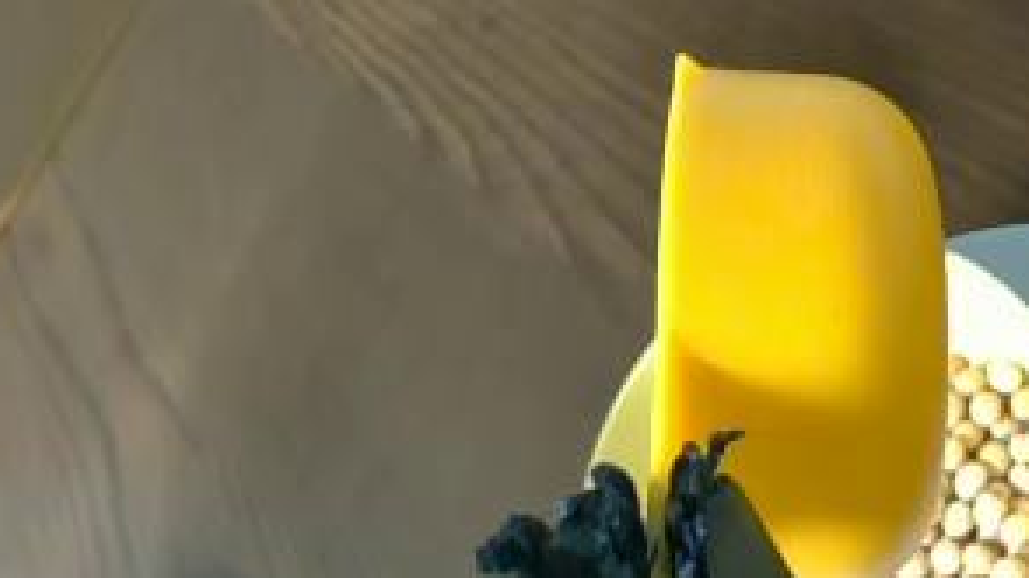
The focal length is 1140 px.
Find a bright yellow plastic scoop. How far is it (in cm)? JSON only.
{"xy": [799, 239], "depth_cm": 12.2}
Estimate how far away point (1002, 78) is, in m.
0.323
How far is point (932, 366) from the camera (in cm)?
12.3
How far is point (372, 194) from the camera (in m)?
0.528
